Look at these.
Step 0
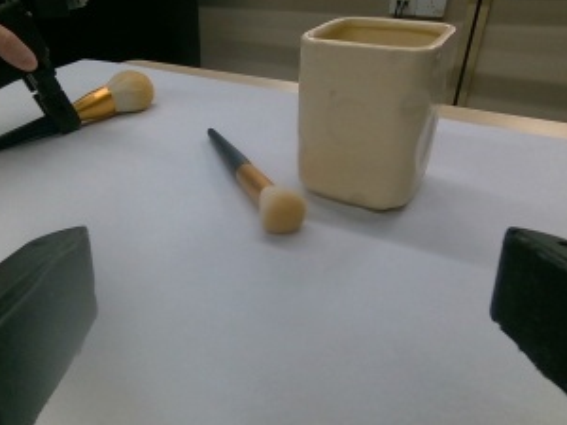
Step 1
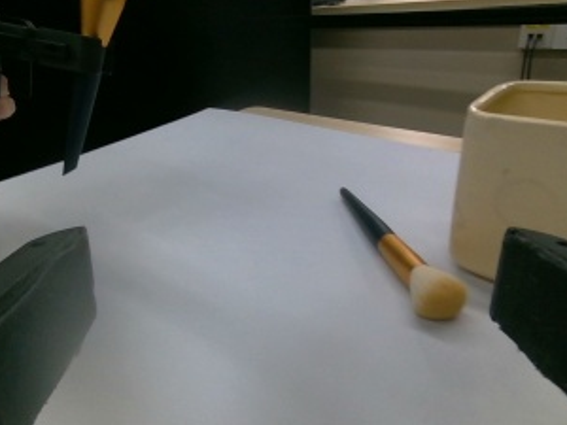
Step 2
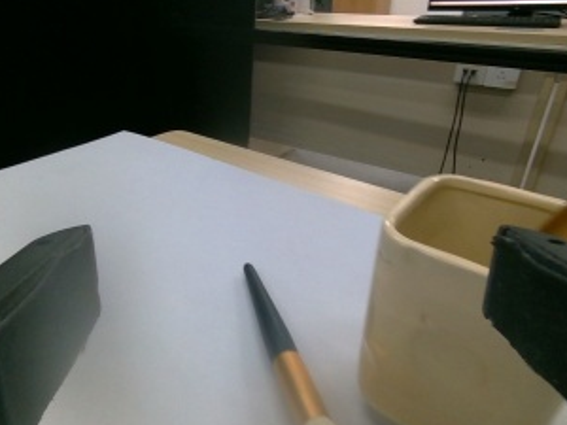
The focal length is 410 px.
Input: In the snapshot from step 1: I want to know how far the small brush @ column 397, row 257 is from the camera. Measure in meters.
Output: roughly 0.278 m
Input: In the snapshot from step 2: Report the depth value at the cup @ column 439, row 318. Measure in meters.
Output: roughly 0.167 m
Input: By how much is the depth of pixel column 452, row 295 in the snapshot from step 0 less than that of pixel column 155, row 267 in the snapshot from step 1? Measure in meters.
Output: 0.089 m
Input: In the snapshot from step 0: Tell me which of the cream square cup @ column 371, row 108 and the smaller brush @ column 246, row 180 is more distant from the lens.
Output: the smaller brush
